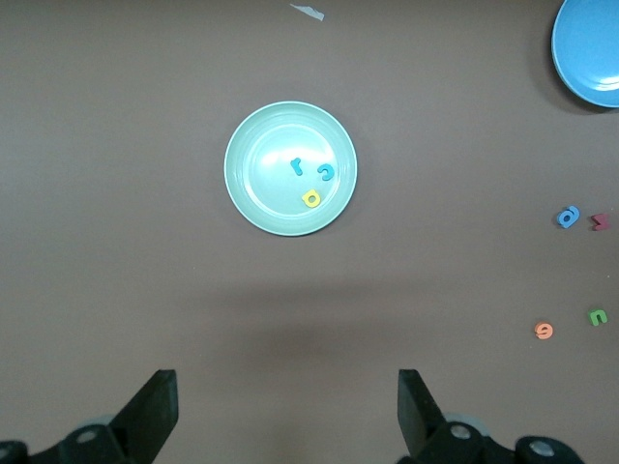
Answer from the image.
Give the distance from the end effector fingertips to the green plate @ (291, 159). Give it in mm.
446
